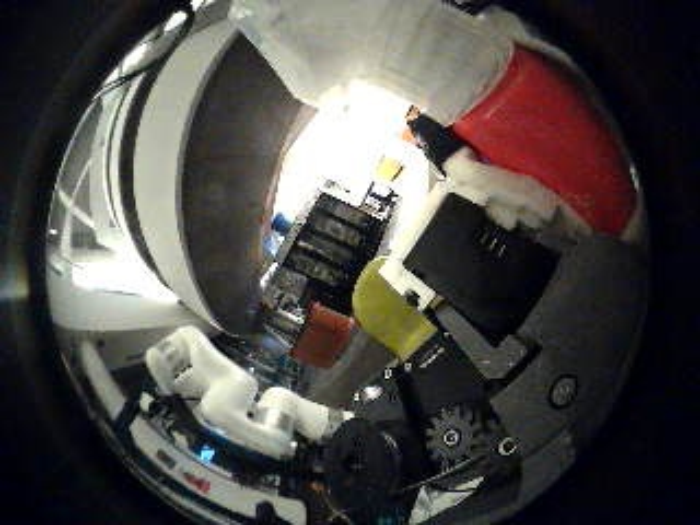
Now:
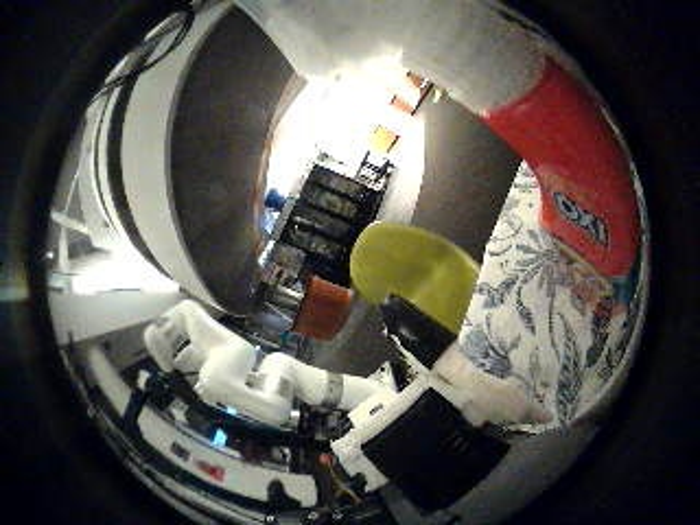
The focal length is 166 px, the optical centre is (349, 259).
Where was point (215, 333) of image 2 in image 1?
[218, 364]
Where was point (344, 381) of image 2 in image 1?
[344, 416]
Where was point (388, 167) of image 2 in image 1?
[392, 197]
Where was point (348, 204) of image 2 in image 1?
[353, 232]
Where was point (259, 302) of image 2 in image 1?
[257, 324]
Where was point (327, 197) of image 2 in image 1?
[332, 224]
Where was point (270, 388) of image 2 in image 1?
[270, 421]
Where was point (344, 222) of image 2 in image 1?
[347, 249]
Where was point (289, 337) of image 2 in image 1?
[287, 363]
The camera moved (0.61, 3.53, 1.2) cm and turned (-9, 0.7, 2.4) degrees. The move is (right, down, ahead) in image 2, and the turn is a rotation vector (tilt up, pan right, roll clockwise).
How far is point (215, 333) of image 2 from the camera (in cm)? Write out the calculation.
Match in image 1: (218, 364)
Lens distortion: too large to triangulate
Depth ≈ 28.1 cm
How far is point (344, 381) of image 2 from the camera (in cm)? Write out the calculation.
Match in image 1: (344, 416)
Lens distortion: too large to triangulate
Depth ≈ 35.6 cm
